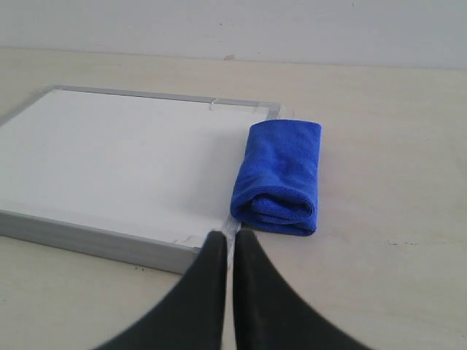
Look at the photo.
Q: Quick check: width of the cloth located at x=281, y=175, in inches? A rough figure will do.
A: It's about 3 in across.
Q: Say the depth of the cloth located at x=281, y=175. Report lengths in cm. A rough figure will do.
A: 36 cm from the camera.
